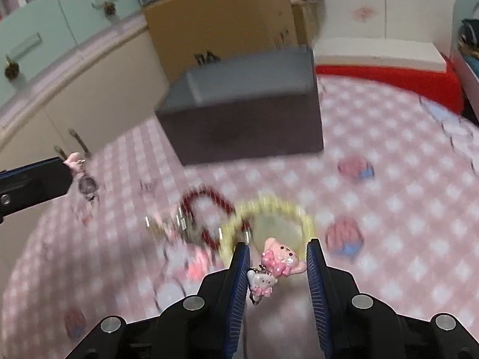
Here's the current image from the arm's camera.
(1) Give me the width of the pink kitty charm seen at (281, 262), please. Answer in a sentence.
Solution: The breadth of the pink kitty charm seen at (281, 262) is about 20 millimeters.
(2) Find the real distance, not the image one, between the dark box seen at (254, 105) and the cardboard box seen at (239, 15). Answer in a sentence.
Solution: The 3D distance between the dark box seen at (254, 105) and the cardboard box seen at (239, 15) comes to 682 millimeters.
(3) Camera-wise, the dark box seen at (254, 105) or the cardboard box seen at (239, 15), which is closer? Answer in a sentence.
Solution: Looking at the dark box seen at (254, 105) and the cardboard box seen at (239, 15), what sits nearer the lens is the dark box.
